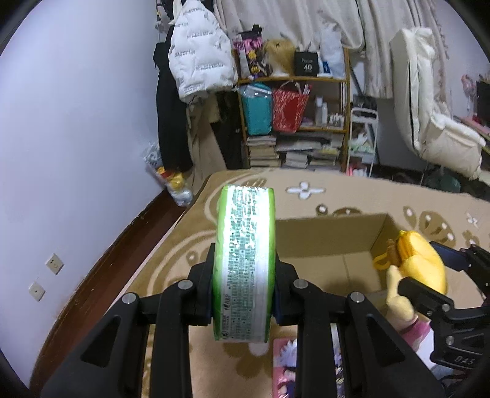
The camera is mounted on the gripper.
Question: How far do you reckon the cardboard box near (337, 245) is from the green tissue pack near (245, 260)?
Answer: About 12.3 inches, straight-line.

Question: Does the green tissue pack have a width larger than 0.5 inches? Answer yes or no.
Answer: Yes

